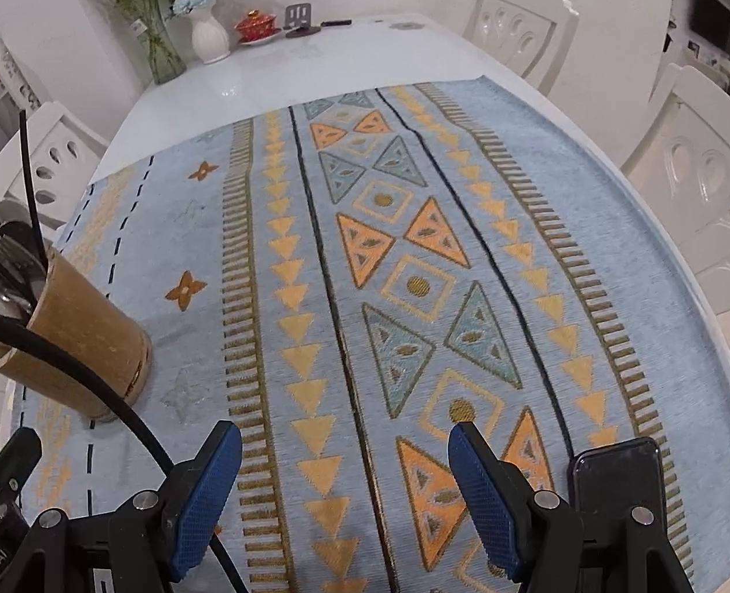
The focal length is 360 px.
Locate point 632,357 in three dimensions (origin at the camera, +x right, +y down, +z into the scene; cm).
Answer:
(19.7, 3.7, 20.5)

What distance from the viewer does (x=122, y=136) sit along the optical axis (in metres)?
0.53

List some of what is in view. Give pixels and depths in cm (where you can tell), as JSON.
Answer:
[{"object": "red lidded bowl", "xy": [254, 25]}, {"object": "blue patterned cloth", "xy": [540, 295], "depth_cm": 24.0}, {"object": "white table", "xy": [279, 69], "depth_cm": 56.2}]

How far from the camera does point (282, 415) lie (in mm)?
211

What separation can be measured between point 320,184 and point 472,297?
17.8 cm

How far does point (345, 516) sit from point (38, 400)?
31.3 centimetres

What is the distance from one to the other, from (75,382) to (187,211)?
216 mm

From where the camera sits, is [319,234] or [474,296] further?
[319,234]

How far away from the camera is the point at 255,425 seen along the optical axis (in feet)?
0.69

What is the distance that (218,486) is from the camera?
3.26 inches

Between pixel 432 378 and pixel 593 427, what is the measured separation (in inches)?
4.52

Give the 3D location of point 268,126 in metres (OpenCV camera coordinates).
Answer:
(-0.123, -0.228, 0.423)

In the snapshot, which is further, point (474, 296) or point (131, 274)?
point (131, 274)

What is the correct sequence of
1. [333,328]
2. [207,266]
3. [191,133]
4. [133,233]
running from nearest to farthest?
[333,328] < [207,266] < [133,233] < [191,133]

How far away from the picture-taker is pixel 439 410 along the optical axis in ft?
0.67

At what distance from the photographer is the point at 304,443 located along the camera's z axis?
200mm

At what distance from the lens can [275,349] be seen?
23.6cm

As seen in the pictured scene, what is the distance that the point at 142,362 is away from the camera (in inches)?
9.07
